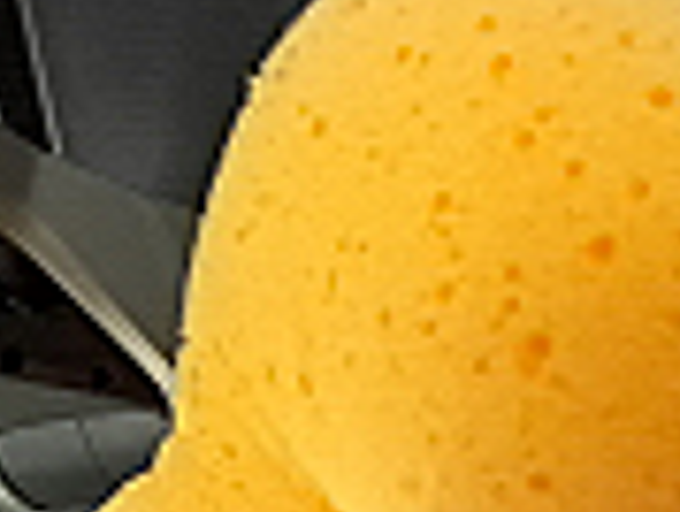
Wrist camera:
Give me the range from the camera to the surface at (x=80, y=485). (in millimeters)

About 326 millimeters.

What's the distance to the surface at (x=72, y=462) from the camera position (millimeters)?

About 317 millimeters.

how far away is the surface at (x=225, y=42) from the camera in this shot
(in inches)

About 14.5 inches.

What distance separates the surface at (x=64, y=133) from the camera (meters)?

About 0.426 meters.

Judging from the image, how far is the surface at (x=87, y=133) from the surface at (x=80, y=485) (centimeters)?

About 21.1 centimeters.

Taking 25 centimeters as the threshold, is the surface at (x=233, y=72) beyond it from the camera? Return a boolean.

True

